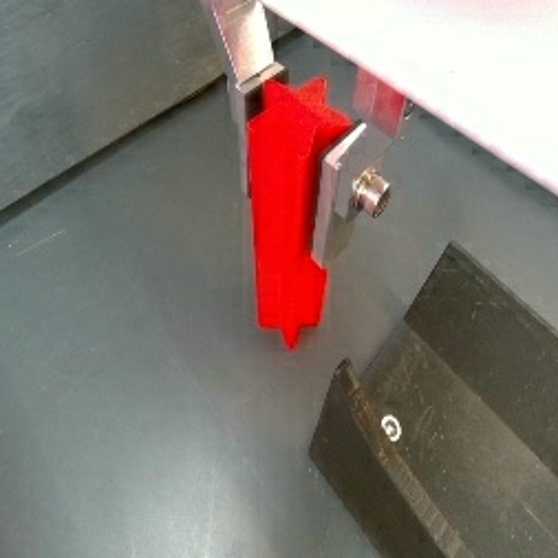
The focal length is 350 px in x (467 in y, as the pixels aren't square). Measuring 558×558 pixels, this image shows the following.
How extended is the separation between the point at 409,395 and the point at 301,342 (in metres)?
0.06

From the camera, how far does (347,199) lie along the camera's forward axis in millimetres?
111

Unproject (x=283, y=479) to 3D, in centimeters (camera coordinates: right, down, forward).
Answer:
(0.2, 7.1, 16.2)

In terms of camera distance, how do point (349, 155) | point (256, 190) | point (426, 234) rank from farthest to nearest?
1. point (426, 234)
2. point (256, 190)
3. point (349, 155)

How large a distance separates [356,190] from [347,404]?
0.165 feet

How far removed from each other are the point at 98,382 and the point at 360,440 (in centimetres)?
13.8

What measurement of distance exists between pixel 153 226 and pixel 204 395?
9.6 cm

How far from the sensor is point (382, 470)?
110 mm

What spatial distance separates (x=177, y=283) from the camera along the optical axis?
206 millimetres

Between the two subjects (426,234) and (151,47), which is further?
(151,47)

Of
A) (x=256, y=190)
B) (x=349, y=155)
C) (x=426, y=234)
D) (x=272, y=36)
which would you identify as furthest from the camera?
(x=272, y=36)

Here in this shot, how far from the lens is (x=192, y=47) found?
27.1cm

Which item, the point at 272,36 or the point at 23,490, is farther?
the point at 272,36

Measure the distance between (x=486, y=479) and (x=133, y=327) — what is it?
7.35 inches

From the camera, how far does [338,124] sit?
11.7cm

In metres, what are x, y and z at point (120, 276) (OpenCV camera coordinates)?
(-0.096, -0.001, 0.206)

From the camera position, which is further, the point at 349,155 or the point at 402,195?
the point at 402,195

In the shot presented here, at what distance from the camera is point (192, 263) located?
213 mm

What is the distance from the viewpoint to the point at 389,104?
0.312 ft

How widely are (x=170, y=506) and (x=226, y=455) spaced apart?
0.03 m

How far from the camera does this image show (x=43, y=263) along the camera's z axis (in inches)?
8.20

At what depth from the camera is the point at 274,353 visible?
7.44 inches

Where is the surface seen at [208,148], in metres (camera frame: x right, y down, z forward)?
(-0.053, -0.073, 0.257)
